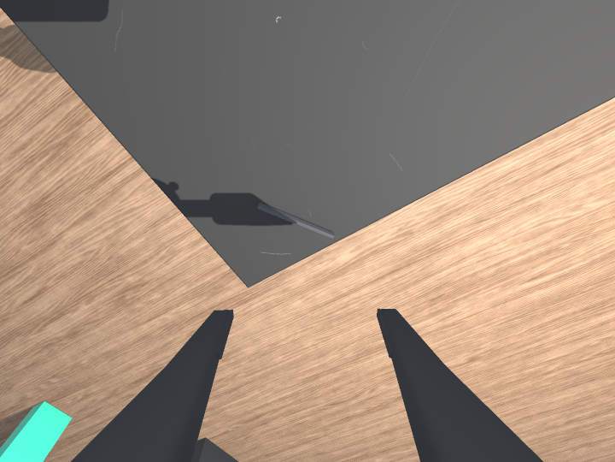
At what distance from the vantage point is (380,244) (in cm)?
126.8

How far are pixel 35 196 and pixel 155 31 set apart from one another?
1.41m

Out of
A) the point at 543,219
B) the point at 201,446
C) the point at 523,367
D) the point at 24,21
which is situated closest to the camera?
the point at 24,21

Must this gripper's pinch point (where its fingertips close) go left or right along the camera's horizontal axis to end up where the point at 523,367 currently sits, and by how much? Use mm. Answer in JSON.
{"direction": "right", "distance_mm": 1146}

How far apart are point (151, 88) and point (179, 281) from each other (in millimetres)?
1327

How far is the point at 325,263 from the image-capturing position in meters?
1.31

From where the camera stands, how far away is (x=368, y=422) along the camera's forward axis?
1.85 m

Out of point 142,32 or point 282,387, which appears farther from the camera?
point 282,387

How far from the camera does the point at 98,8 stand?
5.43 inches

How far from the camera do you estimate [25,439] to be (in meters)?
1.60

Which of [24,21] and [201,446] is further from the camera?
[201,446]

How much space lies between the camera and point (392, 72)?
0.15 m

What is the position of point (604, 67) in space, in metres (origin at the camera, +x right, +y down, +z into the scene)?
(0.145, -0.080, 0.150)

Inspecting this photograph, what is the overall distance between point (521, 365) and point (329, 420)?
1.11 m

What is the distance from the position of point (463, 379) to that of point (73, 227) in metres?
2.02

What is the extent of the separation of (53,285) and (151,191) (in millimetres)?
700

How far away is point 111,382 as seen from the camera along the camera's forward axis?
5.481 feet

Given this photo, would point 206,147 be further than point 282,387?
No

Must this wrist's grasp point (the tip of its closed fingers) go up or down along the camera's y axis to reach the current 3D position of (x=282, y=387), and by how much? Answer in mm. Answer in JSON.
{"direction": "down", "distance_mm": 829}

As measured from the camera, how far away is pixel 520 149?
1087 millimetres

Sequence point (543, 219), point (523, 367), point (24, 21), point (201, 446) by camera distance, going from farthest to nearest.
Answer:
1. point (201, 446)
2. point (523, 367)
3. point (543, 219)
4. point (24, 21)

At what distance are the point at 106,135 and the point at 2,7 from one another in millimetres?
1104

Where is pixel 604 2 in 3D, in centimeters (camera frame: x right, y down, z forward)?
(13.3, -10.3, 13.8)

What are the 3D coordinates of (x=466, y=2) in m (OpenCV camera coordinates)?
(0.072, -0.102, 0.138)

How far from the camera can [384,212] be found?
18.6 cm

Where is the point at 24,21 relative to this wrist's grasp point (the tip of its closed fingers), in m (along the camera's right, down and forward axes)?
(-0.129, -0.130, 0.011)

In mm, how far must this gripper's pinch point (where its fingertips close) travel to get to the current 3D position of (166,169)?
113
